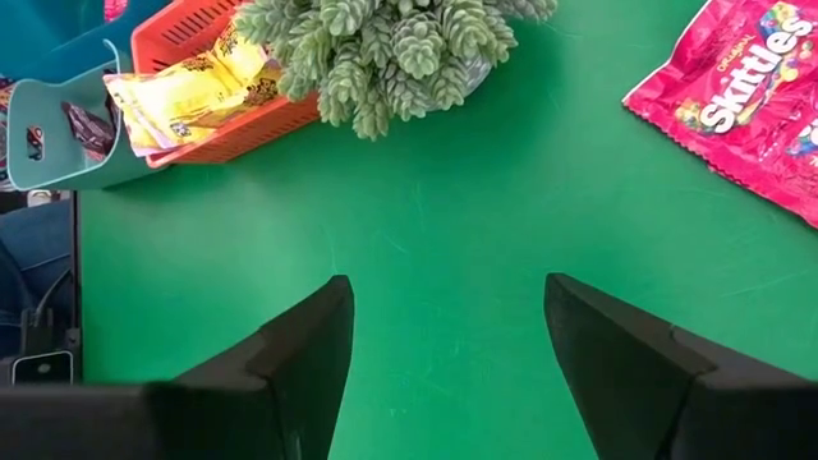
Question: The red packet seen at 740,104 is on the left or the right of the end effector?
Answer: Right

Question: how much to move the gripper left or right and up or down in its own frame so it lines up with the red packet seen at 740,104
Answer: Right 15.0 cm, up 4.2 cm

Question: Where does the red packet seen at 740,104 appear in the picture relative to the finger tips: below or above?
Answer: Above

